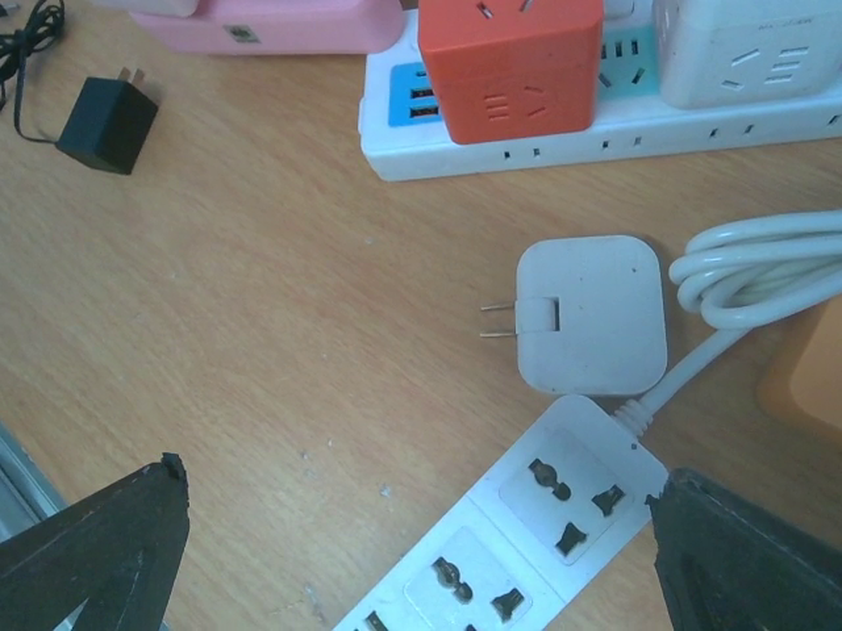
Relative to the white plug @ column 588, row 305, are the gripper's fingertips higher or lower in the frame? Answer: lower
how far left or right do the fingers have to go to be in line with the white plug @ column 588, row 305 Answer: right: 67 millimeters
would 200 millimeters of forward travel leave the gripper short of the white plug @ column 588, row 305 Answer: no
